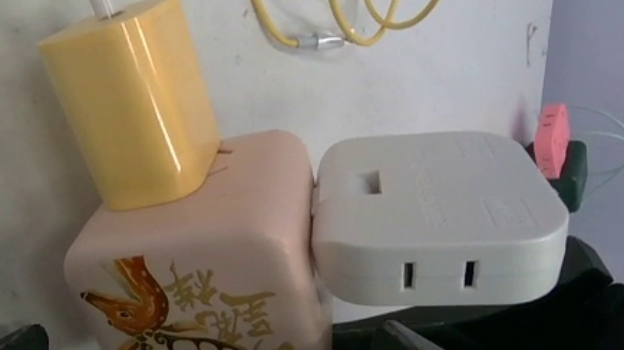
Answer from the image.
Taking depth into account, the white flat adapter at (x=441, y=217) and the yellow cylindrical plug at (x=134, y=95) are 2.8 inches apart.
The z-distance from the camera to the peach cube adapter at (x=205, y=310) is 5.1 inches.
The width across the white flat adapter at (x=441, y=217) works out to 2.1 inches.
